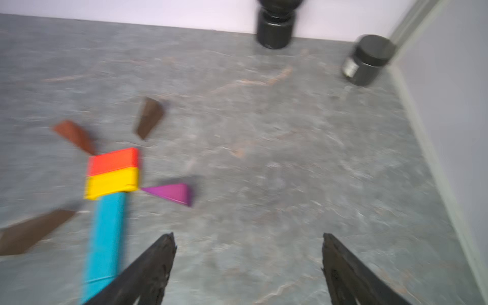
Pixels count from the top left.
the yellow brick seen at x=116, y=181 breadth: 30 mm
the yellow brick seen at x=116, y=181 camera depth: 237 mm
